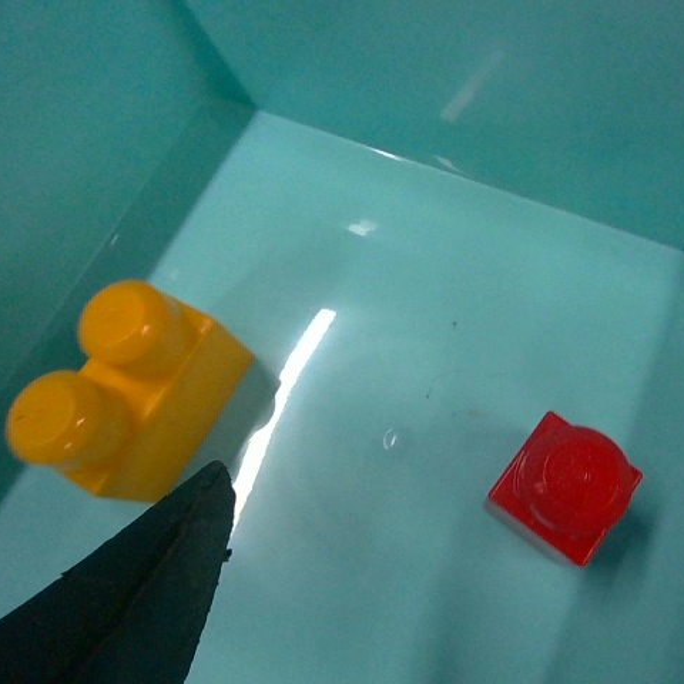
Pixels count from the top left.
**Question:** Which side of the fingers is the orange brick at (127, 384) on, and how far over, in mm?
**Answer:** Left by 93mm.

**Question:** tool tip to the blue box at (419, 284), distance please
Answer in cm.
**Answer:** 12.8cm.

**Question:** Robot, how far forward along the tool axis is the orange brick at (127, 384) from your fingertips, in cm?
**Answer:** 6.2cm.

